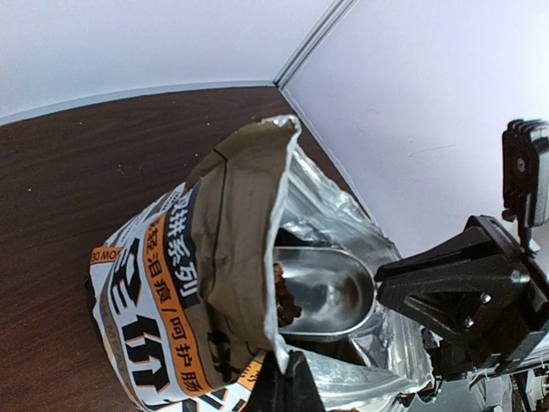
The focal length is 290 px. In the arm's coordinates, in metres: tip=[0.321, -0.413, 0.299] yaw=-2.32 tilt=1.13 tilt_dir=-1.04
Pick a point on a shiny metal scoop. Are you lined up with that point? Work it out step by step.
Shiny metal scoop: at (328, 282)
Going straight down, the gripper lands at: (161, 374)
Offset right in the picture ≈ 0.050 m
Offset up in the picture ≈ 0.053 m
Picture right, in the arm's axes = (cos(yaw), sin(yaw)) = (cos(-2.32), sin(-2.32)) = (-0.681, -0.732)
Picture up, in the arm's axes = (-sin(yaw), cos(yaw)) = (0.732, -0.681)
Move = offset right × picture right + offset up × picture up = 0.050 × (-0.681, -0.732) + 0.053 × (0.732, -0.681) = (0.005, -0.073) m
Target = tip + move = (0.321, -0.413) + (0.005, -0.073) = (0.326, -0.486) m
Length of the move = √(0.005² + (-0.073)²) = 0.073 m
Lined up (within 0.02 m)? 0.073 ≥ 0.02, so no
